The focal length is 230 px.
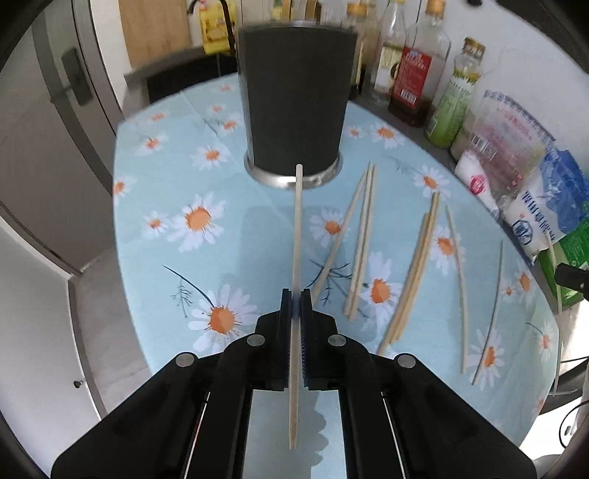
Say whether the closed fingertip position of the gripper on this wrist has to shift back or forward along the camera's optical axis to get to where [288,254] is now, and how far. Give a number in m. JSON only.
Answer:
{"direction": "forward", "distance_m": 0.068}

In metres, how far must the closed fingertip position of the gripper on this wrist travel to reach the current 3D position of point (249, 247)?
0.09

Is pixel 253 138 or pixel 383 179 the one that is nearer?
pixel 253 138

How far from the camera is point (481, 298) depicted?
175 mm

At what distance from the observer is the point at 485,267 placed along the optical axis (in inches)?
7.58

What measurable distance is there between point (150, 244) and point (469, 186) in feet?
1.34

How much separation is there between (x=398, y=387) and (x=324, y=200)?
0.20m

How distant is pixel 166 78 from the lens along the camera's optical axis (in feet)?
1.93

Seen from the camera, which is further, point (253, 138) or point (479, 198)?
point (479, 198)

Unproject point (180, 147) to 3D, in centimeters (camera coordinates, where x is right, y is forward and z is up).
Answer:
(-16.4, 27.9, 13.2)

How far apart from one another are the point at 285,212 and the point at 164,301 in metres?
0.14

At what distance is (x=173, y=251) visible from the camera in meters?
0.20

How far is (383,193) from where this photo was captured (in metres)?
0.24

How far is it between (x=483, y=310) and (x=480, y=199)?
0.16 metres

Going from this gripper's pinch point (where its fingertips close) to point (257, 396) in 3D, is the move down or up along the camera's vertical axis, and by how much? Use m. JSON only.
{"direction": "down", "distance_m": 0.082}

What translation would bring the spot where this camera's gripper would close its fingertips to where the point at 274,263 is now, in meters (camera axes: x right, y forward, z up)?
(-0.017, 0.064, 0.014)

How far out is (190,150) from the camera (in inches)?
10.83

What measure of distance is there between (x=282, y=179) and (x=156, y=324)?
0.19 m

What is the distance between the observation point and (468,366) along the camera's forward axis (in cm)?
14.1

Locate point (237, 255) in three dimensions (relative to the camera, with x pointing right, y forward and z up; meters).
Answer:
(-0.050, 0.197, -0.014)

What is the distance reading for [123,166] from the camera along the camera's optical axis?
0.872ft

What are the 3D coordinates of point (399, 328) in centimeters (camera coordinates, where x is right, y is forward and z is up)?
(8.8, 16.5, -7.4)

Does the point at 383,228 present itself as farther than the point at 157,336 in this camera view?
Yes

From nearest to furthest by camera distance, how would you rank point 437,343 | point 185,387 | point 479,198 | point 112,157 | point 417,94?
point 185,387, point 437,343, point 479,198, point 417,94, point 112,157

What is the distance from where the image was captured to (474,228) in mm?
219

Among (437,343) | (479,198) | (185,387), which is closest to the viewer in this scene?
(185,387)

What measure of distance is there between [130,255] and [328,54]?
260 millimetres
